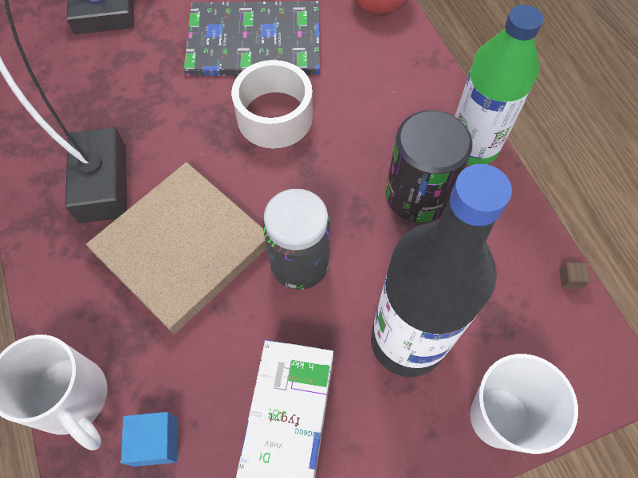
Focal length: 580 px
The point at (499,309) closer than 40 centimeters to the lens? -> Nope.
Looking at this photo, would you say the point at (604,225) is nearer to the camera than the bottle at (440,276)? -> Nope.
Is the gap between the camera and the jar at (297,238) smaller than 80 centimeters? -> Yep.
